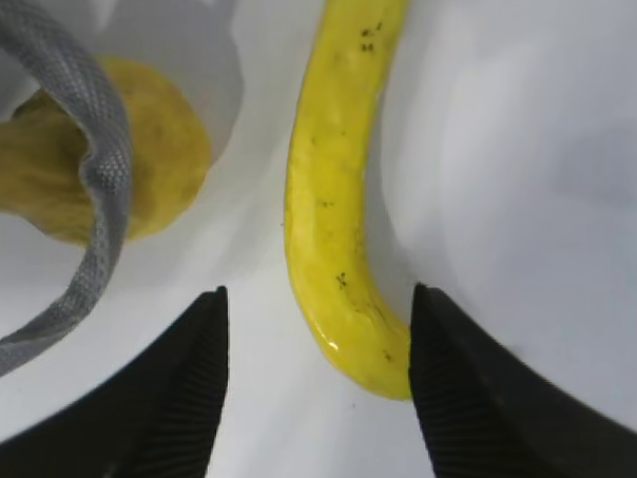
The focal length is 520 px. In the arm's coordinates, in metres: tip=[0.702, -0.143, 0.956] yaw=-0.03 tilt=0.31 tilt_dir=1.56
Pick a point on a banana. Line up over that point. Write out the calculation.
Banana: pixel (341, 205)
Going straight down, the gripper lands at: (313, 247)
Gap right in the image ≈ 0.011 m
Gap up in the image ≈ 0.018 m
Image right, in the arm's axes = (cos(yaw), sin(yaw)) = (cos(-0.03), sin(-0.03)) = (1.000, -0.030)
Image up, in the arm's axes = (-sin(yaw), cos(yaw)) = (0.030, 1.000)
Move = gap right × image right + gap up × image up = 0.011 × (1.000, -0.030) + 0.018 × (0.030, 1.000) = (0.012, 0.018) m
Target = tip + move = (0.702, -0.143) + (0.012, 0.018) = (0.714, -0.125) m
Length of the move = √(0.012² + 0.018²) = 0.022 m
Lined up before moving (within 0.02 m)? 0.022 ≥ 0.02, so no
